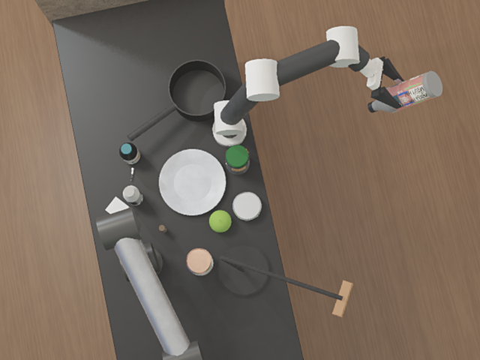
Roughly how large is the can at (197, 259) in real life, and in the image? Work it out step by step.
True size ≈ 7.9 cm
Opposite edges: (190, 252), (209, 271)
Apparent size = √((209 - 190)² + (271 - 252)²) = 27 px
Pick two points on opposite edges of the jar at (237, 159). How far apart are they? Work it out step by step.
True size ≈ 6.9 cm
Opposite edges: (225, 159), (249, 159)
Apparent size = 249 - 225 = 24 px
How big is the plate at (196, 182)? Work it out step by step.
True size ≈ 19.8 cm
Opposite edges: (159, 182), (225, 182)
Apparent size = 225 - 159 = 66 px
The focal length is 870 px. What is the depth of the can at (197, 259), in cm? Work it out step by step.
Depth = focal length × true size / apparent size = 870 × 7.9 / 27 = 254.6 cm
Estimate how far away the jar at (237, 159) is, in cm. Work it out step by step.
Depth = focal length × true size / apparent size = 870 × 6.9 / 24 = 250.1 cm
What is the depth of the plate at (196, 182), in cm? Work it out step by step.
Depth = focal length × true size / apparent size = 870 × 19.8 / 66 = 261.0 cm
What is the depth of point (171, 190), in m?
2.618
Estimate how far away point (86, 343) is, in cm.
348.6
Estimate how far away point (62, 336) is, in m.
3.491
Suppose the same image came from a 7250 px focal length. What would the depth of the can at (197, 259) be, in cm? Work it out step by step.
Depth = focal length × true size / apparent size = 7250 × 7.9 / 27 = 2121.3 cm
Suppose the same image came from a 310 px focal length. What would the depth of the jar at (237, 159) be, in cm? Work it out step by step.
Depth = focal length × true size / apparent size = 310 × 6.9 / 24 = 89.1 cm
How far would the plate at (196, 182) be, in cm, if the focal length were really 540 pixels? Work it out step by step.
Depth = focal length × true size / apparent size = 540 × 19.8 / 66 = 162.0 cm
